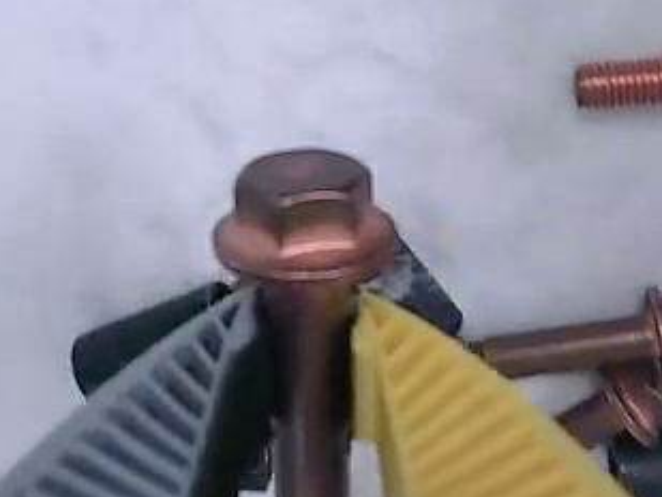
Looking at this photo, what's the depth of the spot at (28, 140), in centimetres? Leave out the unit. 20.3
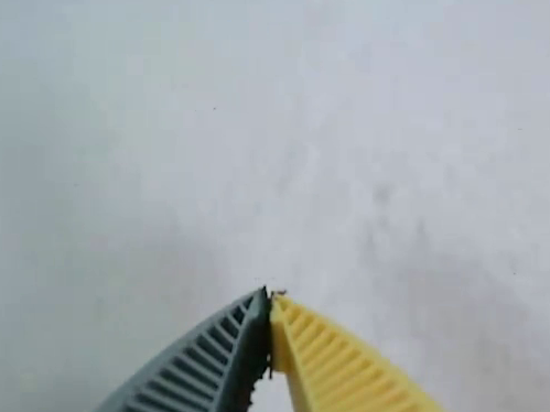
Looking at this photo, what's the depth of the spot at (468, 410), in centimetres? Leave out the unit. 19.1
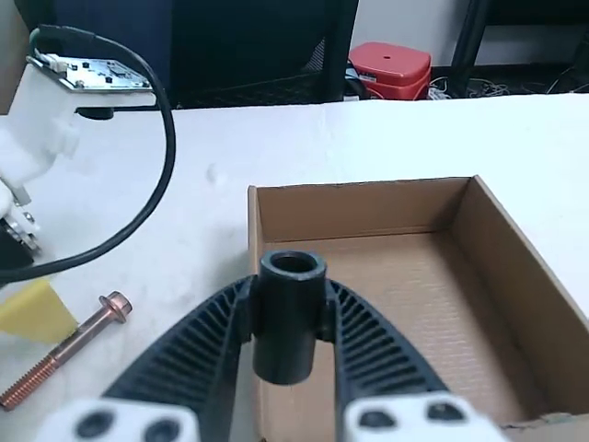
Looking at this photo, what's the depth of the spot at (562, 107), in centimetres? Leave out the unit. 45.3
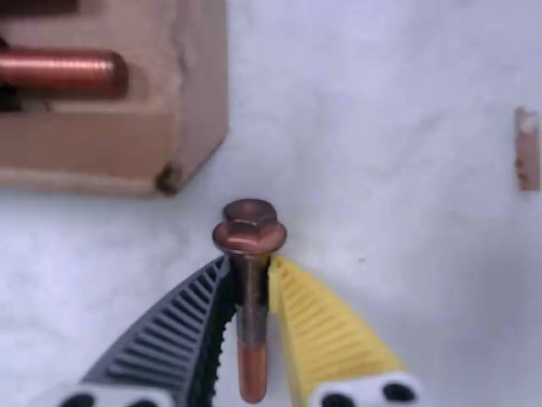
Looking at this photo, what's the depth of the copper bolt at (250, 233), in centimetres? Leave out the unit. 10.5
